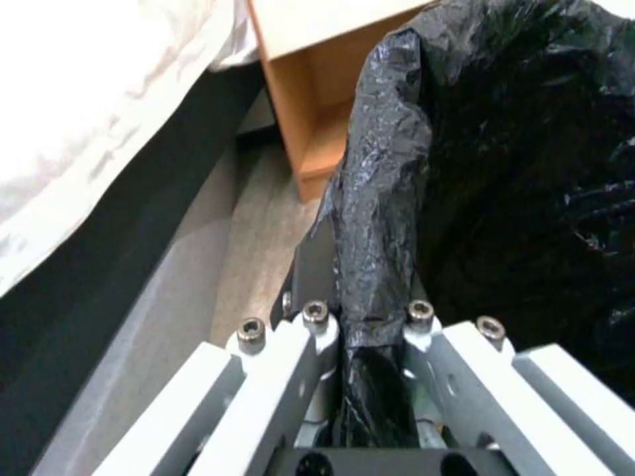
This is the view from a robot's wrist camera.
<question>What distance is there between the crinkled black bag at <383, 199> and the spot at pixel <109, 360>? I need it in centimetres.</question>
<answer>41.3 centimetres</answer>
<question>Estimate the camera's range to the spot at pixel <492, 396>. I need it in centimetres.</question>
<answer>6.6 centimetres</answer>
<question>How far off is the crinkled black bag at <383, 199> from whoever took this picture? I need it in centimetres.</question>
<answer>10.0 centimetres</answer>
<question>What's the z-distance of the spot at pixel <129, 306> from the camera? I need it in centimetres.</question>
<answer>42.6 centimetres</answer>
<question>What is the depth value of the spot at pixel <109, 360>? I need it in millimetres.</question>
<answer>386 millimetres</answer>
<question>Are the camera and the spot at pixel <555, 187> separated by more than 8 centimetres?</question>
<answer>yes</answer>
